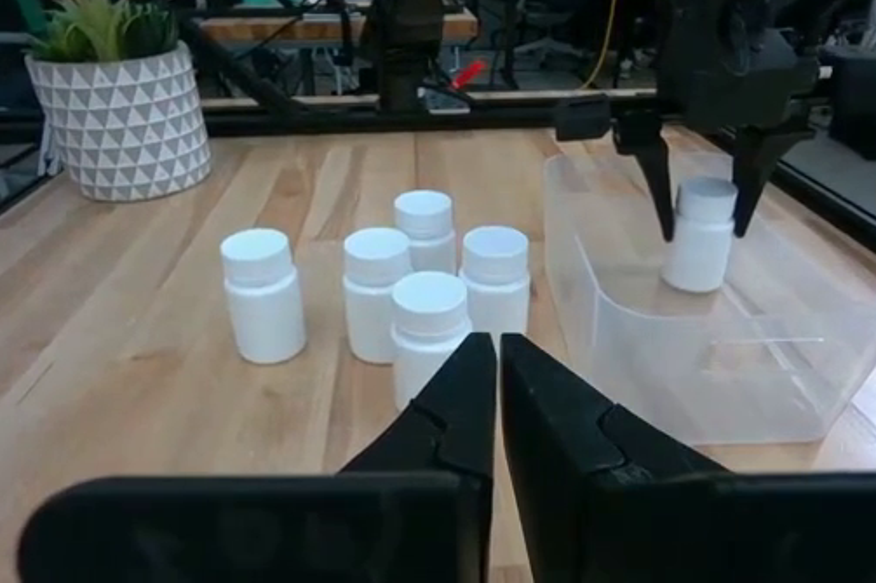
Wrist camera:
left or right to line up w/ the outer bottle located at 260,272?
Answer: left
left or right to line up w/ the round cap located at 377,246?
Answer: left
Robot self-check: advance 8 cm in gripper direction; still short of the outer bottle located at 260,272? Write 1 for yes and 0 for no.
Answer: 1
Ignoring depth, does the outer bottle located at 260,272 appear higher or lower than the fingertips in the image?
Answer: higher
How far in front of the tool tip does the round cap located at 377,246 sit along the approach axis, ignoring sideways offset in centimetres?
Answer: 19.3
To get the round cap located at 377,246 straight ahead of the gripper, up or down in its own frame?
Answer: down
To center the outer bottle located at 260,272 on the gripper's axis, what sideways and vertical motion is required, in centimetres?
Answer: left 11.3, down 5.2
